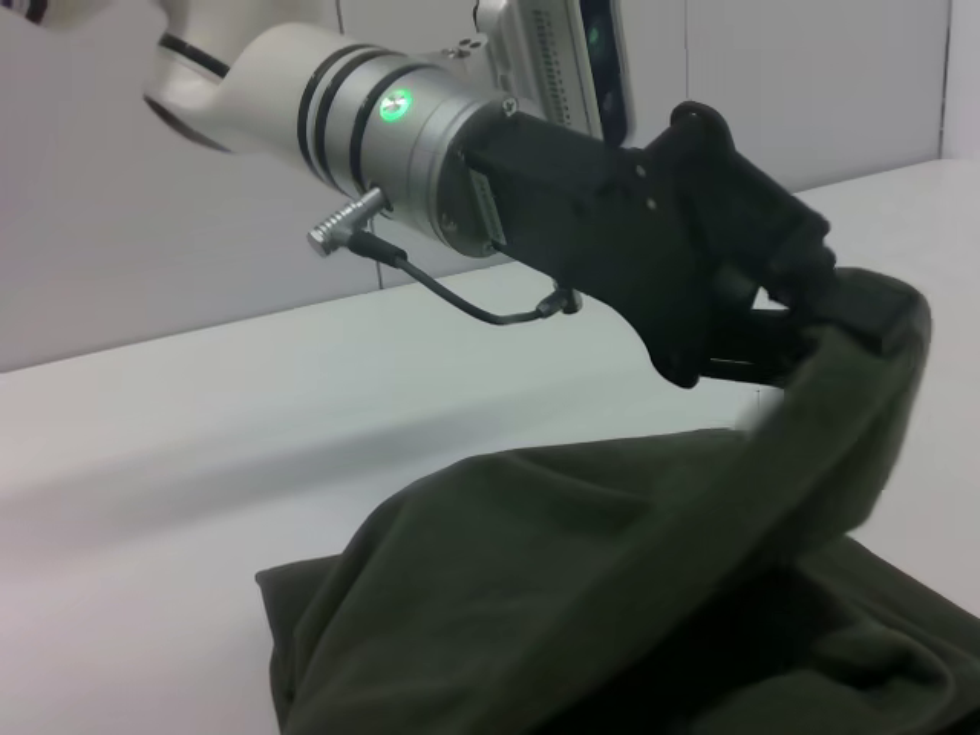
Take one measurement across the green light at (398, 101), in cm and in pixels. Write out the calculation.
True span: about 1.6 cm
Edges: (382, 119), (409, 91)
Span in pixels = sqrt((409 - 382)^2 + (119 - 91)^2) = 39 px
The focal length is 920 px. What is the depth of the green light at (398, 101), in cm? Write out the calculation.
Distance = focal length * true span / span in pixels = 920 * 1.6 / 39 = 37.7 cm
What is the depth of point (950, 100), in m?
1.224
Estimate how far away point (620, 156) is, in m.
0.332
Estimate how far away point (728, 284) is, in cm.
33.5
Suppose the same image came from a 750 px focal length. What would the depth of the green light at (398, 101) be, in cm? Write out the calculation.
Distance = focal length * true span / span in pixels = 750 * 1.6 / 39 = 30.8 cm
